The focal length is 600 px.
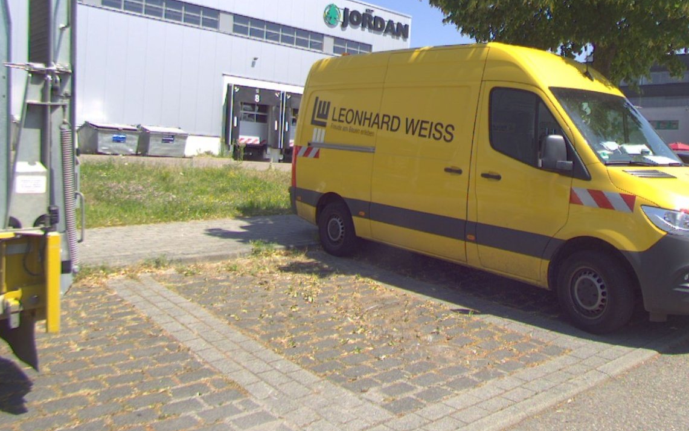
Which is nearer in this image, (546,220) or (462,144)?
(546,220)

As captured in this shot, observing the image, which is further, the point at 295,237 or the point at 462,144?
the point at 295,237

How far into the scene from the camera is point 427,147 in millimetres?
6536

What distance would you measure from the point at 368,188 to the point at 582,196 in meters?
2.86

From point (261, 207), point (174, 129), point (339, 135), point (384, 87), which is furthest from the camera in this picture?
point (174, 129)

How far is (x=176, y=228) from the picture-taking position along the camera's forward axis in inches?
341

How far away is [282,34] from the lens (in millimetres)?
43802

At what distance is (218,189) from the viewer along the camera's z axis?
41.0 feet

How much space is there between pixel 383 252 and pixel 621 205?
3.70m

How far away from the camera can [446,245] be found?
6.40 m

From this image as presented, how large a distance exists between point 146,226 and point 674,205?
6817mm

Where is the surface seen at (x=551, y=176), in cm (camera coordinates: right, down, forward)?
(188, -34, 533)

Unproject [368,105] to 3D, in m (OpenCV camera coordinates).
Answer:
(0.30, -1.31, 7.38)

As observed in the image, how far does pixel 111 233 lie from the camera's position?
819 cm

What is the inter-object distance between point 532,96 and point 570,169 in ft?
2.55

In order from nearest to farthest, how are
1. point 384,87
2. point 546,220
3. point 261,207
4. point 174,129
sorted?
point 546,220
point 384,87
point 261,207
point 174,129

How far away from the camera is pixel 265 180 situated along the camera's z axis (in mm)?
13591

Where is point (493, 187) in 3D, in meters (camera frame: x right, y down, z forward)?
(1.48, -0.27, 5.83)

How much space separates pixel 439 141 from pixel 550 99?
1369 millimetres

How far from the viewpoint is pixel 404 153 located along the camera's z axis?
22.5 ft

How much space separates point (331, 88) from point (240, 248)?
7.73ft

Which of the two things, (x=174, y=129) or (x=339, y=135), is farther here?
(x=174, y=129)

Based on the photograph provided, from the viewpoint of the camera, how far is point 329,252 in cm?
778
